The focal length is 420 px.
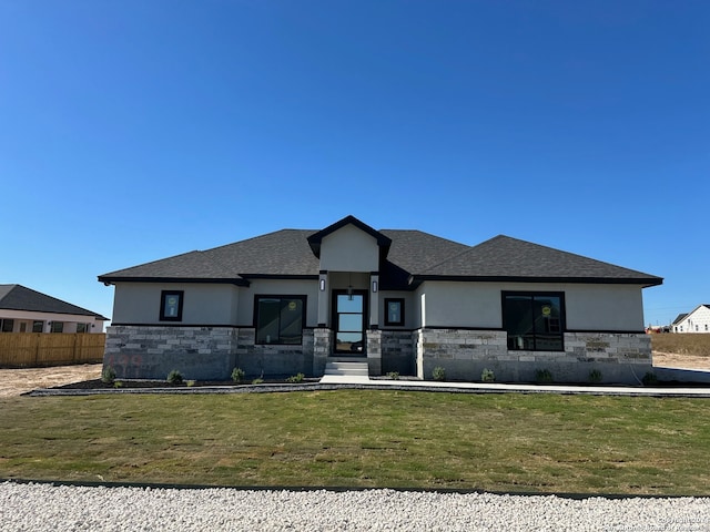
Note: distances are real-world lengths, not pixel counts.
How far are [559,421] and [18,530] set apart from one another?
9.52 meters

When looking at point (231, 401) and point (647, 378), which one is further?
point (647, 378)

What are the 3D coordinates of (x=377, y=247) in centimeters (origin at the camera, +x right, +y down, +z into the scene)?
(90, -72, 1672)

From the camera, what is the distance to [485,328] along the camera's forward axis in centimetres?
1505

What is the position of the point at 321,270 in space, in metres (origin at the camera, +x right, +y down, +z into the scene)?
(-1.32, 0.19, 16.55)

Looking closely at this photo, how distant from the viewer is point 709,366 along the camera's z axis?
915 inches

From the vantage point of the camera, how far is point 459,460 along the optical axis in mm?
6523

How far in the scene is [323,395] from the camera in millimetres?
11688

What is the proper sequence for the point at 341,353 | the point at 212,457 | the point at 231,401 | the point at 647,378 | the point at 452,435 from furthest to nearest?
the point at 341,353
the point at 647,378
the point at 231,401
the point at 452,435
the point at 212,457

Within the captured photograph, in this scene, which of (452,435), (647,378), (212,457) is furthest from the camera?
(647,378)

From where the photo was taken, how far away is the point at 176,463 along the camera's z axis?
6.22 metres

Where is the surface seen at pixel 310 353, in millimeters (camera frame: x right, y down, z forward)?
(-1790, 3469, 16875)

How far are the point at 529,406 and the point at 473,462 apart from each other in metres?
5.28

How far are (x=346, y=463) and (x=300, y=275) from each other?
37.5 ft

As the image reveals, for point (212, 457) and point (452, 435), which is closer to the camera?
point (212, 457)

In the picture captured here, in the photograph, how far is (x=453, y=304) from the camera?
1520 centimetres

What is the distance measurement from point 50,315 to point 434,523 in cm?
3575

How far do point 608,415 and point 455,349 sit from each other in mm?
5501

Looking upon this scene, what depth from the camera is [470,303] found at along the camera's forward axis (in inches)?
599

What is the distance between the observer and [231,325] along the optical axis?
54.1 feet

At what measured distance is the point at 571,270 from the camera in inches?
602

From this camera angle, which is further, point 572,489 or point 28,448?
point 28,448

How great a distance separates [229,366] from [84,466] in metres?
10.2
